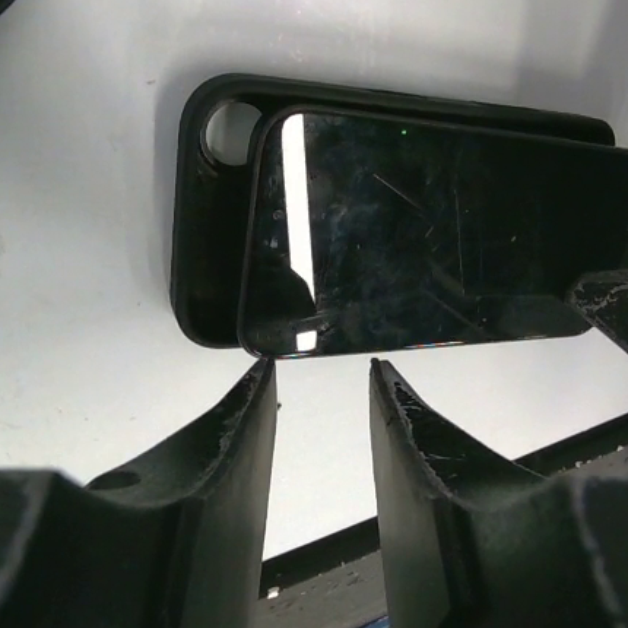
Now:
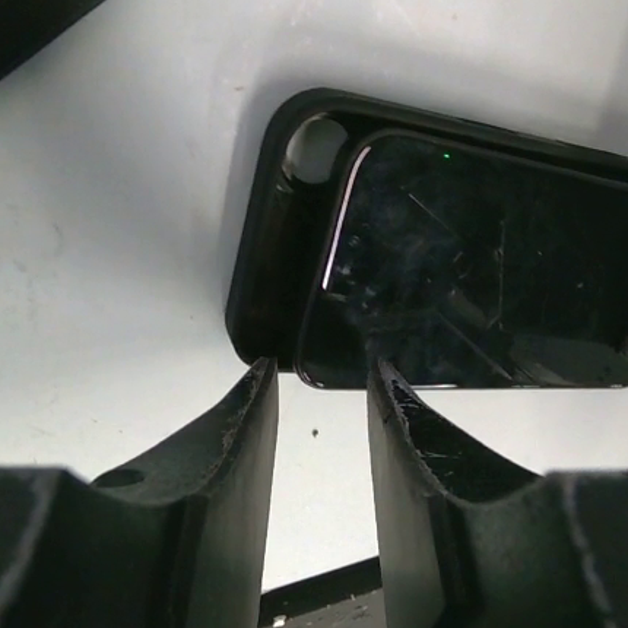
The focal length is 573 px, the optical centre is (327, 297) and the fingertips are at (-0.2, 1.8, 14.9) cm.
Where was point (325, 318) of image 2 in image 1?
[260, 290]
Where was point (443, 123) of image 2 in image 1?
[351, 95]
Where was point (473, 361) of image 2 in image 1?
[417, 321]
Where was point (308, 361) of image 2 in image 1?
[251, 333]
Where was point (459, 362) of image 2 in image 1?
[402, 324]
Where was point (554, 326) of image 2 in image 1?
[494, 281]
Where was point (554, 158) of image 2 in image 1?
[469, 118]
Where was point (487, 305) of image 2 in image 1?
[421, 266]
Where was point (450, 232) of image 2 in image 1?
[372, 199]
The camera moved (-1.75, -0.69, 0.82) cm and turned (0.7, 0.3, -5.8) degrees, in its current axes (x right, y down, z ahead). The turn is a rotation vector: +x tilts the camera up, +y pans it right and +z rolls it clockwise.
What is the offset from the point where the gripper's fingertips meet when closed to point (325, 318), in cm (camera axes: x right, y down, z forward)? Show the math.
Match in image 1: (260, 290)
Lens distortion: small
Corrected for the turn = (260, 290) rotated by (-0.7, -0.3, 5.8) degrees = (258, 290)
Shift in x = 258 - 325 = -67 px
Pixels from centre = 258 - 327 = -69 px
Depth = (focal length × move right - pixels from centre × move ahead) / shift = (573 × (-1.75) - (-69) × 0.82) / (-67) = (-1002.75 - (-56.58)) / (-67) = -946.17 / (-67) = 14.1 cm
Right of the camera = (x - centre x) × depth / focal length = (325 - 327) × 14.1 / 573 = 0.0 cm
Down from the camera = (y - centre y) × depth / focal length = (318 - 297) × 14.1 / 573 = 0.5 cm
Offset = (right, down, depth) - fingertips = (0.0, 0.5, 14.1) - (-0.2, 1.8, 14.9) = (0.2, -1.3, -0.8) cm
Between the fingers? maybe
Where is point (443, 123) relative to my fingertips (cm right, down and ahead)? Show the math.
Match in image 1: (351, 95)
Lens distortion: small
Corrected for the turn = (351, 95) rotated by (-0.7, -0.3, 5.8) degrees = (368, 106)
Shift in x = 368 - 443 = -75 px
Pixels from centre = 368 - 327 = 41 px
Depth = (focal length × move right - pixels from centre × move ahead) / shift = (573 × (-1.75) - 41 × 0.82) / (-75) = (-1002.75 - 33.62) / (-75) = -1036.37 / (-75) = 13.8 cm
Right of the camera = (x - centre x) × depth / focal length = (443 - 327) × 13.8 / 573 = 2.8 cm
Down from the camera = (y - centre y) × depth / focal length = (123 - 297) × 13.8 / 573 = -4.2 cm
Offset = (right, down, depth) - fingertips = (2.8, -4.2, 13.8) - (-0.2, 1.8, 14.9) = (3.0, -6.0, -1.1) cm
Between the fingers? no
